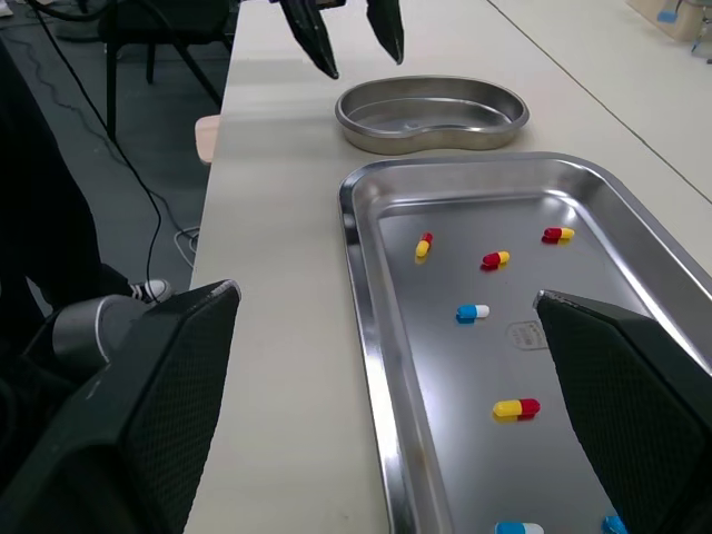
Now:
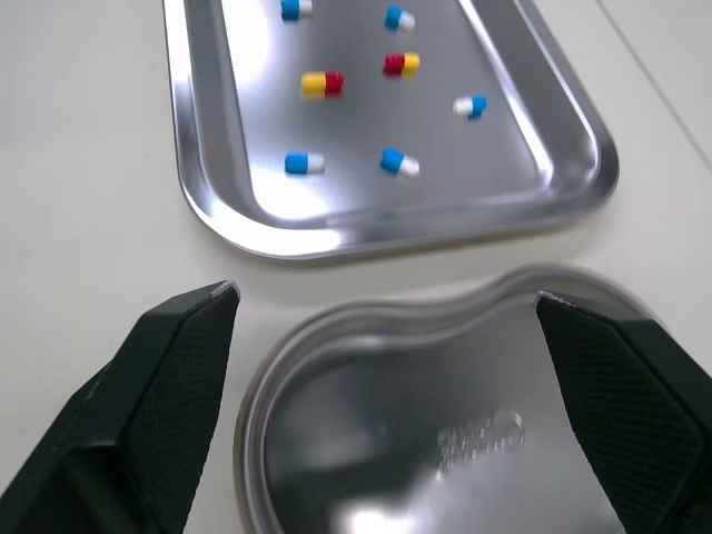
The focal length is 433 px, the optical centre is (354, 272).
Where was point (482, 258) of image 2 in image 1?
out of view
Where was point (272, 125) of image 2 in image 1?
[469, 468]
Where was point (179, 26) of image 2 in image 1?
[378, 368]
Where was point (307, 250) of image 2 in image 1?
out of view
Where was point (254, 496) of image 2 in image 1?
out of view
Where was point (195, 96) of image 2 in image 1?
[403, 463]
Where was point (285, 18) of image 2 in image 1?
[461, 321]
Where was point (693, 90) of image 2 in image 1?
out of view
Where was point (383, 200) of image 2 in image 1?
out of view
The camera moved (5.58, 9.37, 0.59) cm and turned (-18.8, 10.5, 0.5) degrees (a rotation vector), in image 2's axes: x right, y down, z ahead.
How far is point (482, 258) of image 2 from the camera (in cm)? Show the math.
In image 1: out of view, so can't triangulate
Estimated depth ≈ 19.7 cm
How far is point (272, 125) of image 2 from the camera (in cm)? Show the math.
In image 1: (469, 468)
Lens distortion: small
Corrected for the turn = (469, 468) rotated by (18.8, -10.5, -0.5) degrees = (381, 310)
Parallax in y = 310 - 125 = 185 px
Pixels from centre = 310 - 272 = 38 px
Depth = (focal length × move down - pixels from centre × move ahead) / parallax = (433 × 9.37 - 38 × 0.59) / 185 = (4057.21 - 22.42) / 185 = 4034.79 / 185 = 21.8 cm
